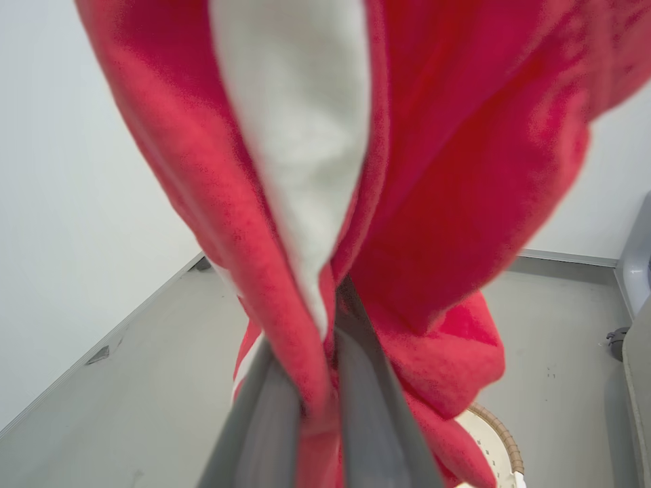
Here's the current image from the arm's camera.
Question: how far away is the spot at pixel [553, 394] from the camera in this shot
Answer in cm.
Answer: About 53.1cm

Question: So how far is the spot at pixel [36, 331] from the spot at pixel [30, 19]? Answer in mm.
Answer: About 513mm

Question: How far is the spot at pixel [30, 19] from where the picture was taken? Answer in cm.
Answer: About 46.6cm

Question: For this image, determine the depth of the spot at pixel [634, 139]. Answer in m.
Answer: About 0.533m

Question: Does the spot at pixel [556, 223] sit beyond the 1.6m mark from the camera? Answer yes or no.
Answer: No

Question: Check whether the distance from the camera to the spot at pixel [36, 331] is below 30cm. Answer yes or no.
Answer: No

